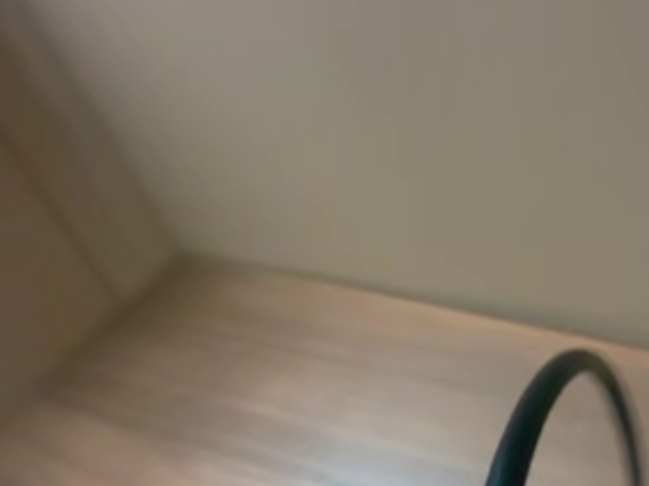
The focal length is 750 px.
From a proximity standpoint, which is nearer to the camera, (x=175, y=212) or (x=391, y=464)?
(x=391, y=464)

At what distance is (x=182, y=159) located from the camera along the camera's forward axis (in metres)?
0.965

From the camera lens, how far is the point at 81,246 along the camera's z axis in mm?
1041

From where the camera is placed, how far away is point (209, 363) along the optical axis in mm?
914

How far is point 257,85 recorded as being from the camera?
776 millimetres

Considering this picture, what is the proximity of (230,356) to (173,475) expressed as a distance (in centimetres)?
16.6

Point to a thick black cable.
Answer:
(503, 452)

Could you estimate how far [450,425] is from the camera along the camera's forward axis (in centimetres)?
69.7

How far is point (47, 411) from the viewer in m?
0.960

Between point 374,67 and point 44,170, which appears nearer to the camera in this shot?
point 374,67

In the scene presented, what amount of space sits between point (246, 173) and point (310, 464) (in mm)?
350

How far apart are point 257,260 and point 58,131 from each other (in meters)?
0.286

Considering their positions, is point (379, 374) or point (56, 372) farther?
point (56, 372)

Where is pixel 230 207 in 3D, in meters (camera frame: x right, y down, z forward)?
(-0.112, -0.043, 0.977)

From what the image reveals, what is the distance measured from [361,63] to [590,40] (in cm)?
21.9

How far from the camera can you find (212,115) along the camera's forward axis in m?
0.861

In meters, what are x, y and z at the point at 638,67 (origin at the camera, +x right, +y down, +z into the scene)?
(0.221, -0.125, 0.502)

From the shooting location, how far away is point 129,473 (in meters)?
0.818
